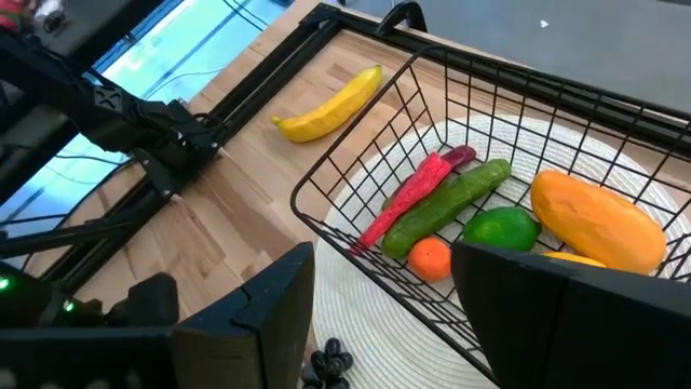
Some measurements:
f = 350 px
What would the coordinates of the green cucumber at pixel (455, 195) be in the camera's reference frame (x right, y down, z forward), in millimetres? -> (106, 0, 362)
